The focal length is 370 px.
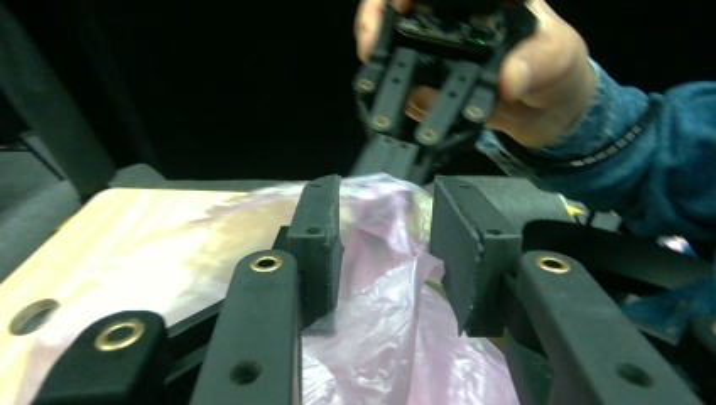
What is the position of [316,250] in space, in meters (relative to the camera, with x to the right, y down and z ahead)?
(-0.009, 0.010, 0.077)

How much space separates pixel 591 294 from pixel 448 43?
14.5 cm

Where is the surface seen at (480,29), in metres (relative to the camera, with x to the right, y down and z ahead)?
(0.058, -0.083, 0.174)

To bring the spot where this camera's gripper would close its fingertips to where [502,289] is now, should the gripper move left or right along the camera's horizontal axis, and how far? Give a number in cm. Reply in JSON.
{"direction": "right", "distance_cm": 2.1}

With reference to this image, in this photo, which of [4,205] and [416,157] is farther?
[4,205]

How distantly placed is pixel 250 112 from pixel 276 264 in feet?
4.256

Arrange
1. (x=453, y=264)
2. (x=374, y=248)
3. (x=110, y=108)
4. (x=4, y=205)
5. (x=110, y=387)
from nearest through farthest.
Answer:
(x=110, y=387) → (x=453, y=264) → (x=374, y=248) → (x=110, y=108) → (x=4, y=205)

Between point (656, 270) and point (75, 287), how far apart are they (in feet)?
2.362

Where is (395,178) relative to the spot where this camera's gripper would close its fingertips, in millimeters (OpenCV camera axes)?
(6, -12, 38)

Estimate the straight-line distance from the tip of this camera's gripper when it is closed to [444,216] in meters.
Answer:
0.019

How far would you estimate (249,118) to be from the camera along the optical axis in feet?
4.248

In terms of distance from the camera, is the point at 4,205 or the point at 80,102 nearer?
the point at 80,102

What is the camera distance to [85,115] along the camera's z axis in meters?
1.374

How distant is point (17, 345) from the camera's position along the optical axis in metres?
0.401

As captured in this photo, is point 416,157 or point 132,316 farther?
point 416,157

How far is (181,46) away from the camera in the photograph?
1143 millimetres

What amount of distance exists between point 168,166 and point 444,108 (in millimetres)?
1570

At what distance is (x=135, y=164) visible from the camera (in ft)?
4.974

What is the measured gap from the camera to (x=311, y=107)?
1230 mm

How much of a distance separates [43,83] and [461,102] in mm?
1571

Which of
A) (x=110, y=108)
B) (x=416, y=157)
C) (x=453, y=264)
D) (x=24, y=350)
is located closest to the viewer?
(x=453, y=264)

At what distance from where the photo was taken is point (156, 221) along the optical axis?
0.554 metres

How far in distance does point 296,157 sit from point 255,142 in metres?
0.158

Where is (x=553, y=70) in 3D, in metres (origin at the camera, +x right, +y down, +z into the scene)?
(0.095, -0.065, 0.178)

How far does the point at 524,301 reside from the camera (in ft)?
0.228

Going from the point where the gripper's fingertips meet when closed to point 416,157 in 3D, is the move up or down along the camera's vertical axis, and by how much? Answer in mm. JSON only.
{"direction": "up", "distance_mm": 22}

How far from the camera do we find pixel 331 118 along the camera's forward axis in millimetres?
1254
